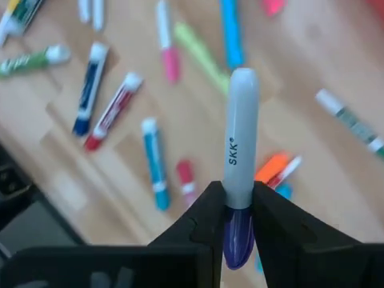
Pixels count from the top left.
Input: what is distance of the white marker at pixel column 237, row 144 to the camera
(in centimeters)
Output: approximately 8.7 cm
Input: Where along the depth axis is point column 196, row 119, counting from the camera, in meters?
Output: approximately 0.319 m
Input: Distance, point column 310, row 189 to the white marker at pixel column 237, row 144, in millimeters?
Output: approximately 257 mm
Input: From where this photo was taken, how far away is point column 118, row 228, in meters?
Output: approximately 0.389 m
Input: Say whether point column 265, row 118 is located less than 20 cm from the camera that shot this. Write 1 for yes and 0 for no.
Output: 0
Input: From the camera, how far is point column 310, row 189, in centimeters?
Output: approximately 30.2 cm
